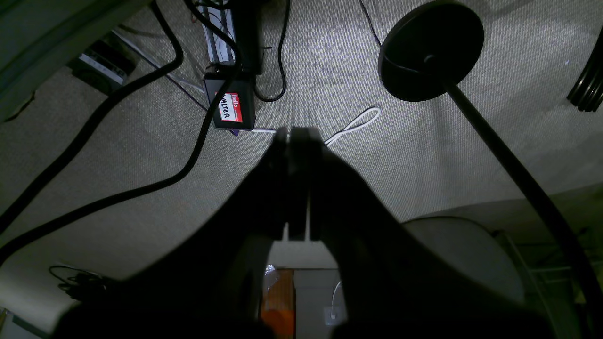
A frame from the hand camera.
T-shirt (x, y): not found
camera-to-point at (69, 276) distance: 1508 mm
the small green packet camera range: not visible
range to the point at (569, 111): 726 mm
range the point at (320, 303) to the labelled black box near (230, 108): 1283 mm
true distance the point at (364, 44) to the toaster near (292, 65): not visible
